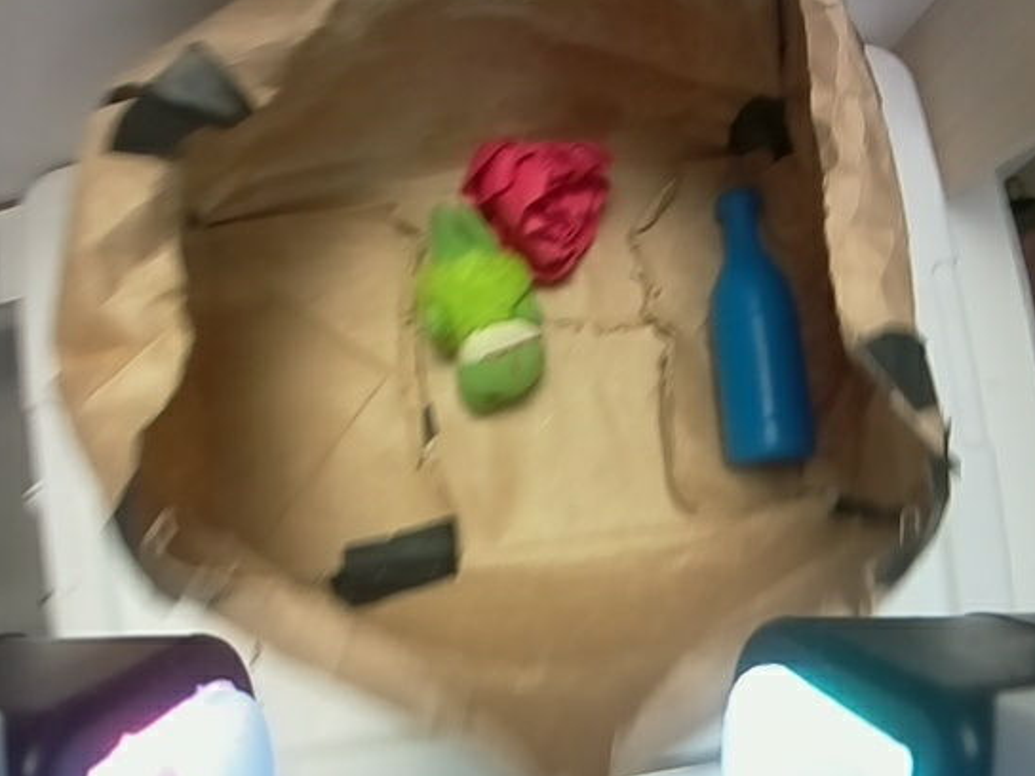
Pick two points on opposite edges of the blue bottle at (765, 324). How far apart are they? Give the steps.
Real size ≈ 3.4 cm
Endpoints: (707, 333), (798, 320)
Size in the image = √((798 − 707)² + (333 − 320)²) = 92 px
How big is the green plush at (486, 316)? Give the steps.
Real size ≈ 7.8 cm
Endpoints: (432, 216), (527, 390)
Size in the image = √((527 − 432)² + (390 − 216)²) = 198 px
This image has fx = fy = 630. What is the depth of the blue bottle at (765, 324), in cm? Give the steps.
Distance = focal length × real size ÷ size in the image = 630 × 3.4 ÷ 92 = 23.3 cm
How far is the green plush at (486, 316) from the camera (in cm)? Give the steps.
Distance = focal length × real size ÷ size in the image = 630 × 7.8 ÷ 198 = 24.8 cm
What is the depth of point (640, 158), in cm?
26.8
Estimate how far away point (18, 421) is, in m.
0.288
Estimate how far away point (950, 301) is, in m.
0.267
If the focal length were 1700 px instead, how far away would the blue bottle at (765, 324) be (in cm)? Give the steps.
Distance = focal length × real size ÷ size in the image = 1700 × 3.4 ÷ 92 = 62.8 cm
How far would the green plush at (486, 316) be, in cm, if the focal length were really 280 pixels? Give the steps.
Distance = focal length × real size ÷ size in the image = 280 × 7.8 ÷ 198 = 11.0 cm
